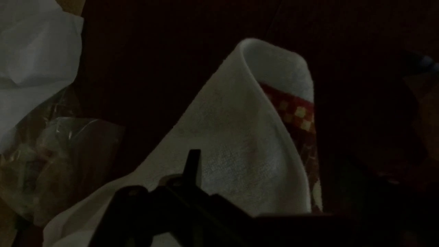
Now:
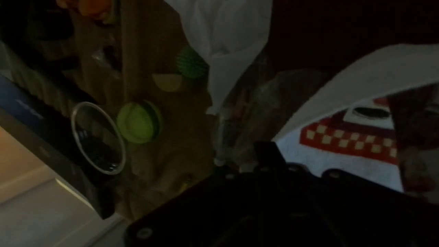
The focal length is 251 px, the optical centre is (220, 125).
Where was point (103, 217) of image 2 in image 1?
out of view
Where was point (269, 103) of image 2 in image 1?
[54, 152]
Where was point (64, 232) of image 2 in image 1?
out of view
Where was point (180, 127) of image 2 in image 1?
out of view
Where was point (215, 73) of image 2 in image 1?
out of view
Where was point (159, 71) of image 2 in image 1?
out of view
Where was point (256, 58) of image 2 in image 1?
[55, 99]
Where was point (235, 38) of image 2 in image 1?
[24, 74]
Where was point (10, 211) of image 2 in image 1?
out of view
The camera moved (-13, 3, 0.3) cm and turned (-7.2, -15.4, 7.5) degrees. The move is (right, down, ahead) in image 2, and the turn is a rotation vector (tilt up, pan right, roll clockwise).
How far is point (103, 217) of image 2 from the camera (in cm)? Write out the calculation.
Same point in image 1: out of view, so can't triangulate
Depth: about 46.1 cm
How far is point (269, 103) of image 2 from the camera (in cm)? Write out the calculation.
Same point in image 1: (54, 152)
Lens distortion: small
With the camera's turn undone = (54, 152) rotated by (7.2, 15.4, -7.5) degrees = (141, 134)
Disparity in x = 141 - 269 = -128 px
Pixels from centre = 141 - 220 = -79 px
Depth = (focal length * move right - pixels from centre * move ahead) / disparity = (251 * (-13) - (-79) * 0.3) / (-128) = (-3263 - (-23.7)) / (-128) = -3239.3 / (-128) = 25.3 cm
